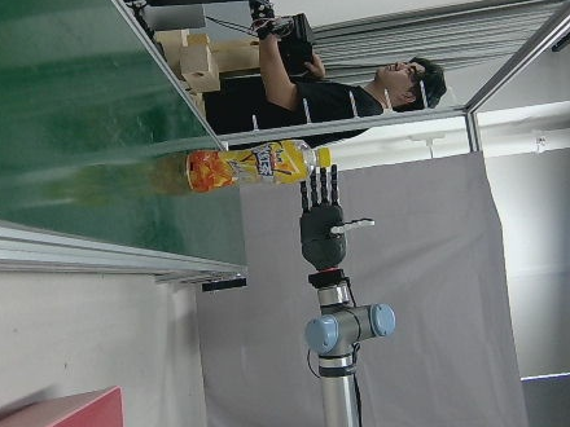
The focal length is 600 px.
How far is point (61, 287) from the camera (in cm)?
88.4
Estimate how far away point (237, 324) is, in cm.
180.8
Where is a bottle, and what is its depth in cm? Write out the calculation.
Position in the image: (285, 159)
Endpoints: (256, 146), (260, 181)
Apparent size = √((260 − 256)² + (181 − 146)²) = 35 px
Actual size ≈ 5.8 cm
Distance from the camera = focal length × actual size ÷ apparent size = 600 × 5.8 ÷ 35 = 99.4 cm
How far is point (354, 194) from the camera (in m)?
1.86
